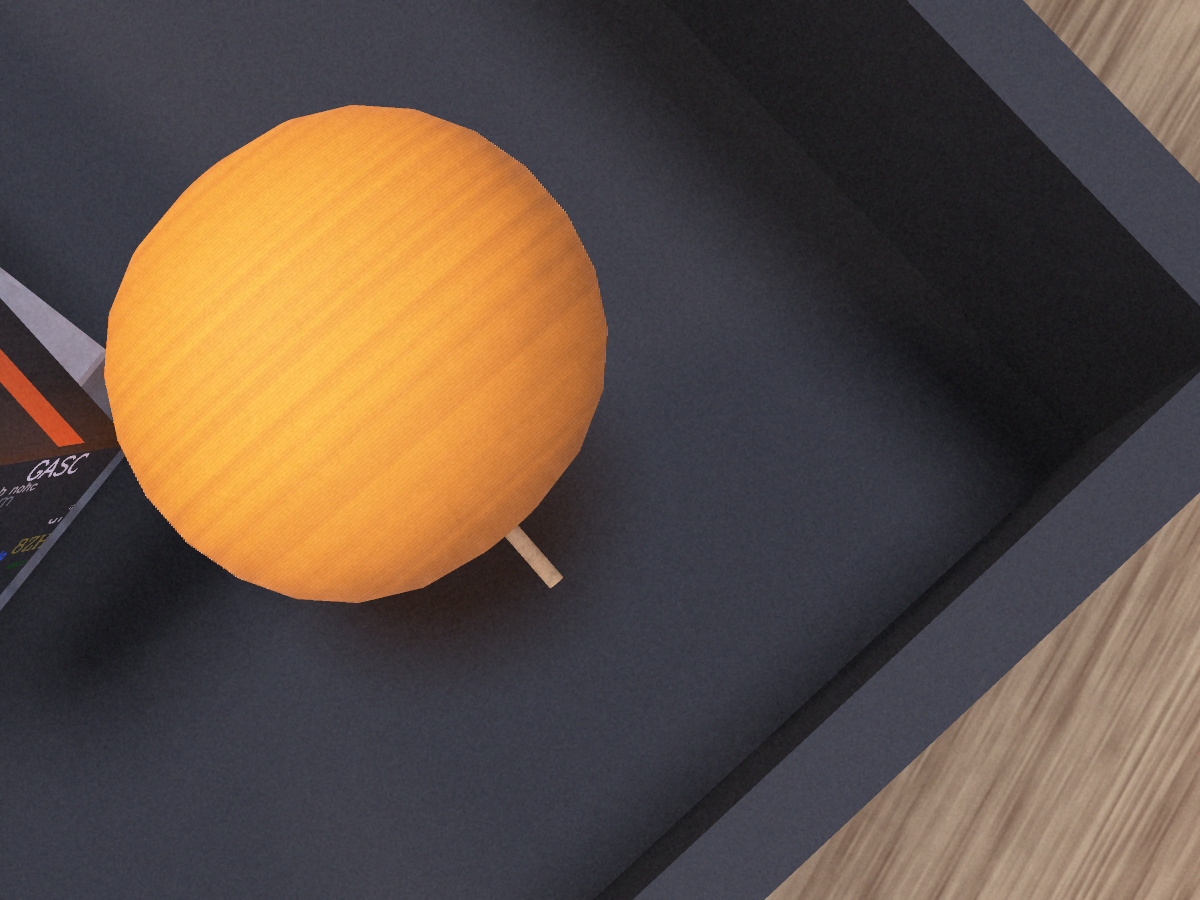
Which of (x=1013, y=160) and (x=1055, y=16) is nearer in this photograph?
(x=1013, y=160)

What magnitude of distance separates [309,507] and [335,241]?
0.035m

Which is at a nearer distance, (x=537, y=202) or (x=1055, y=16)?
(x=537, y=202)

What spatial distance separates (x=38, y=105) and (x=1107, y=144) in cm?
21.3

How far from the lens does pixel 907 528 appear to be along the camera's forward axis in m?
0.484

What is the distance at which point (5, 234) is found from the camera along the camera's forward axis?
490 mm

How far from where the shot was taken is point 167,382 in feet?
1.165

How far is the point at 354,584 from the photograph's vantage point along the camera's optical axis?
0.368 metres

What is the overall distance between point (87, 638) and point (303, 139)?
0.150 metres

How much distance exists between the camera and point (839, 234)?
0.490 m

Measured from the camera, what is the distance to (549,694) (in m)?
0.480

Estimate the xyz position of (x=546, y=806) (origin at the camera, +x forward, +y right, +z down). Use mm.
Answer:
(478, -10, 64)

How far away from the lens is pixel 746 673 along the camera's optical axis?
0.481m

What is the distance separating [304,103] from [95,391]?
0.272 feet

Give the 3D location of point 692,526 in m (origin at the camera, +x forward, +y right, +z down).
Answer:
(0.484, 0.017, 0.014)

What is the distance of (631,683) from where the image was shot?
18.91 inches

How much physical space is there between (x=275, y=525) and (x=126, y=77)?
0.538 feet

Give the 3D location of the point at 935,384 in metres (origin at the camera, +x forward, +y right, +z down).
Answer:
(0.487, 0.061, -0.012)

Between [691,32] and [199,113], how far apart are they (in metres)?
0.092

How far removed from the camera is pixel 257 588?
1.583ft

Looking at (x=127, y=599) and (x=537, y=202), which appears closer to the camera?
(x=537, y=202)
